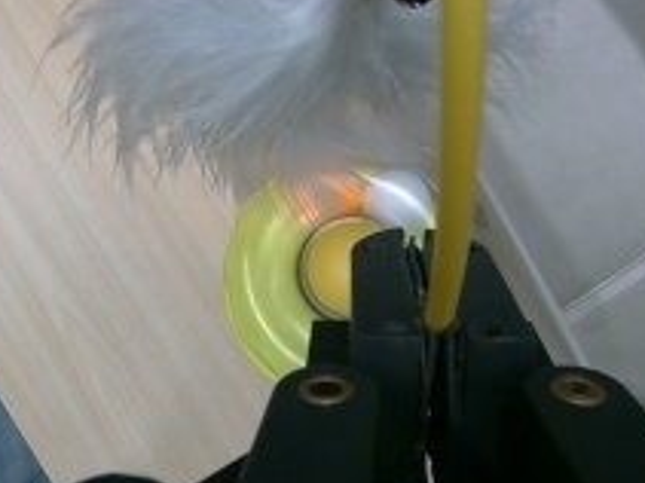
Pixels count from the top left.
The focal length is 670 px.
* **pixel x=447, y=334 depth (from camera) (centimetres):** 8.4
* **distance camera to pixel x=463, y=426 (centimetres):** 8.0
* **camera range to pixel x=389, y=346 (centimetres):** 8.2
